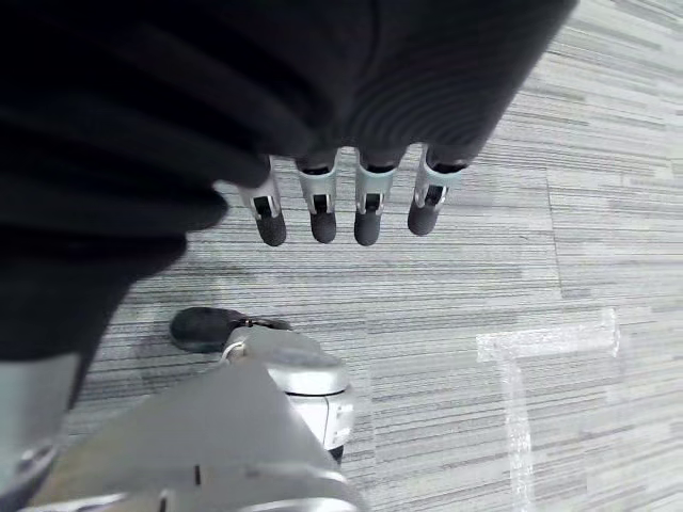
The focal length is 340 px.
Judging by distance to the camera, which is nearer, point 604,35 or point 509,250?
point 509,250

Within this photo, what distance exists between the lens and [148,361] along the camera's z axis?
48.3 cm

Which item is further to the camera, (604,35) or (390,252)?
(604,35)

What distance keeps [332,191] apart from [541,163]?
2.536 feet

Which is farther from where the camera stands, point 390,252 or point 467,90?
point 390,252

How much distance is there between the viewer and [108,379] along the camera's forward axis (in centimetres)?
46.9

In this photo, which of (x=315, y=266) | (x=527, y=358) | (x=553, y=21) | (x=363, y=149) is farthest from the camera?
(x=527, y=358)

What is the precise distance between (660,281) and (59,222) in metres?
1.106

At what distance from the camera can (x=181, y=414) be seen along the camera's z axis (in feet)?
0.570

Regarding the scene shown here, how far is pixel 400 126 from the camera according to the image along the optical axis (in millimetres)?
83

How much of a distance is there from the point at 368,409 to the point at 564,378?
421mm

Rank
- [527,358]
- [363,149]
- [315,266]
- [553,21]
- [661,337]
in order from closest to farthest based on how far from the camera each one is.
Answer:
[553,21]
[363,149]
[315,266]
[527,358]
[661,337]

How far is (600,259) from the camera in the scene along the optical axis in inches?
29.40

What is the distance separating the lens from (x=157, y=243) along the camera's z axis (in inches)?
2.91

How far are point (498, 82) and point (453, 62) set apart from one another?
1.6 cm

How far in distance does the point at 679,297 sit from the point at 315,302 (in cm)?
89.3

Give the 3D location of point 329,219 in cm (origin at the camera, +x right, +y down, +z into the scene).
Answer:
(0.3, -3.1, 19.7)

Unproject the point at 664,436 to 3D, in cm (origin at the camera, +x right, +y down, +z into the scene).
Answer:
(74.4, 36.0, 72.3)

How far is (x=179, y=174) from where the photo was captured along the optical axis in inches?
2.59

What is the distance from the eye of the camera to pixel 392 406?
1.901ft

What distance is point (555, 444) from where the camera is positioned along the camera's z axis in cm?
65.1

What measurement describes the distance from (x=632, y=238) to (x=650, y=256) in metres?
0.067

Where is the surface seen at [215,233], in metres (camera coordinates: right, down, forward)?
(-0.171, -0.061, 0.527)
